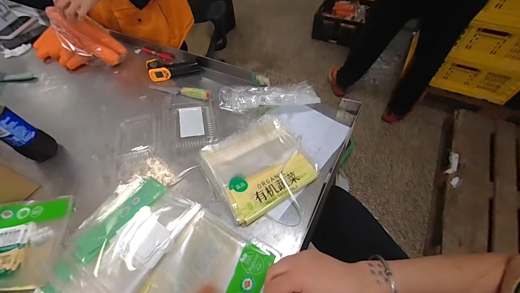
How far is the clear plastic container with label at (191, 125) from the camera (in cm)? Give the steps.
Endpoints: (182, 96), (183, 148)
Real span ≈ 13.8 cm
Apparent span = √((183 - 182)² + (148 - 96)²) = 52 px
Focal length ≈ 240 px
Depth = focal length · real span / apparent span = 240 · 13.8 / 52 = 63.7 cm
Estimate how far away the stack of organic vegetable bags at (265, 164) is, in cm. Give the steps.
Endpoints: (215, 188), (300, 145)
Real span ≈ 21.5 cm
Apparent span = √((300 - 215)² + (188 - 145)²) = 95 px
Depth = focal length · real span / apparent span = 240 · 21.5 / 95 = 54.3 cm
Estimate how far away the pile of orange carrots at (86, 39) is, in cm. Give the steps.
Endpoints: (46, 14), (127, 51)
Real span ≈ 29.1 cm
Apparent span = √((127 - 46)² + (51 - 14)²) = 89 px
Depth = focal length · real span / apparent span = 240 · 29.1 / 89 = 78.5 cm
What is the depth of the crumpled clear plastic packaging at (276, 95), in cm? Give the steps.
Endpoints: (219, 105), (320, 99)
Real span ≈ 26.8 cm
Apparent span = √((320 - 219)² + (105 - 99)²) = 101 px
Depth = focal length · real span / apparent span = 240 · 26.8 / 101 = 63.7 cm
